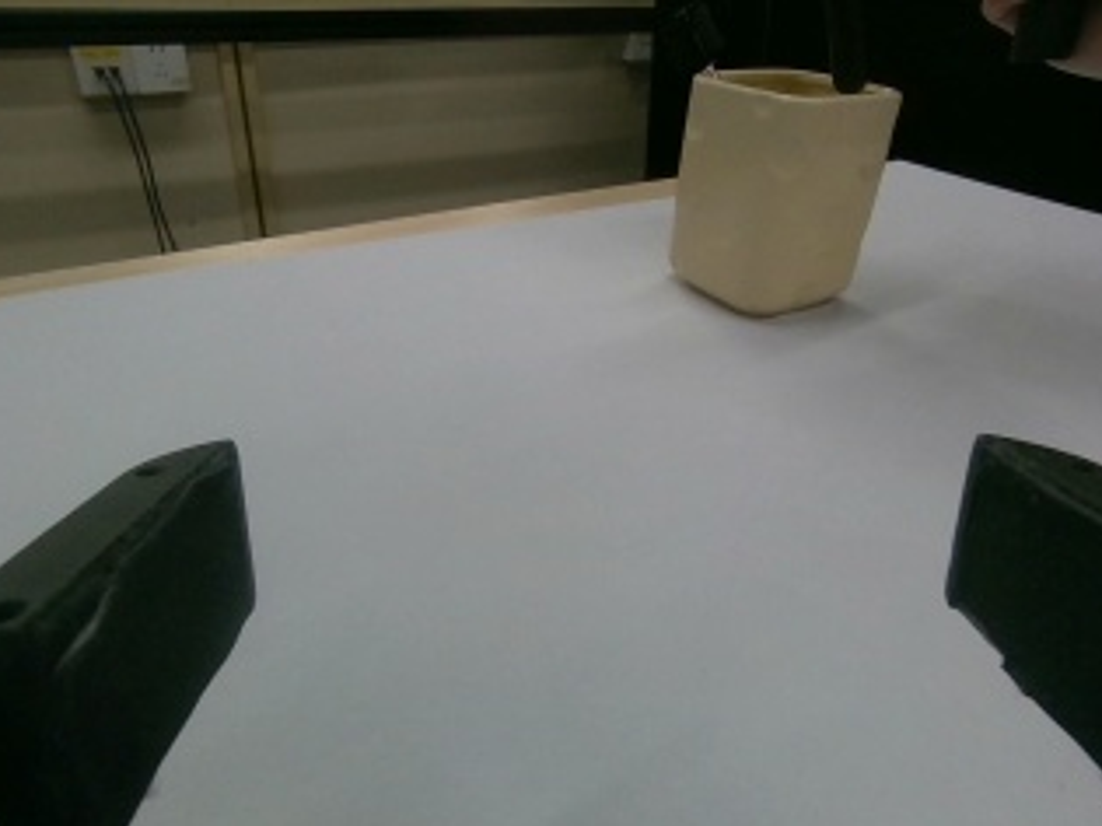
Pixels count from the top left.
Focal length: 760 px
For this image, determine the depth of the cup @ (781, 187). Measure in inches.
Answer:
13.9
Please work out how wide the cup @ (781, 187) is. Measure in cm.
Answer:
9.8
